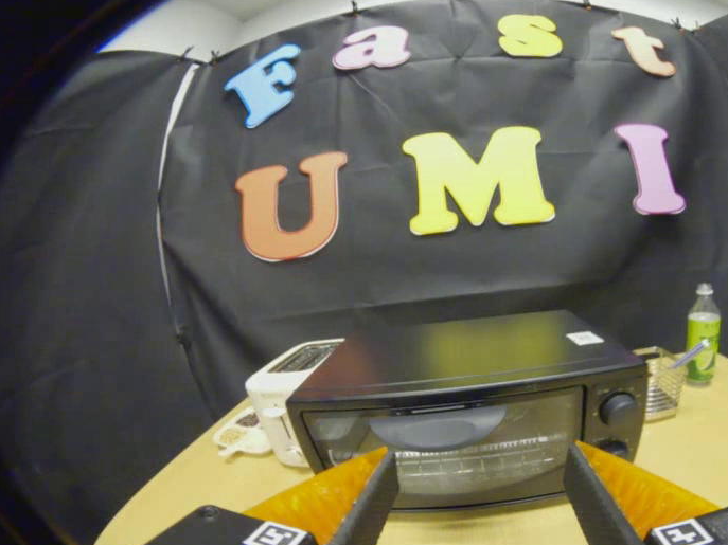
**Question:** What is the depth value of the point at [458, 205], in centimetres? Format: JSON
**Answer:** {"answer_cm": 76.0}

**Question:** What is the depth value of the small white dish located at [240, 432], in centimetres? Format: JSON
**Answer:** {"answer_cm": 51.4}

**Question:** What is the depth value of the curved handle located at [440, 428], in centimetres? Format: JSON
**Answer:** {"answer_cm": 22.1}

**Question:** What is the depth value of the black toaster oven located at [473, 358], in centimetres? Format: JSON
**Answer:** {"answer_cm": 29.1}

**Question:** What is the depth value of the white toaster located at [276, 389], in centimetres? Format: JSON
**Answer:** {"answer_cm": 39.5}

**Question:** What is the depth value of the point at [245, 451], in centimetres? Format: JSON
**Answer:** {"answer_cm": 46.1}

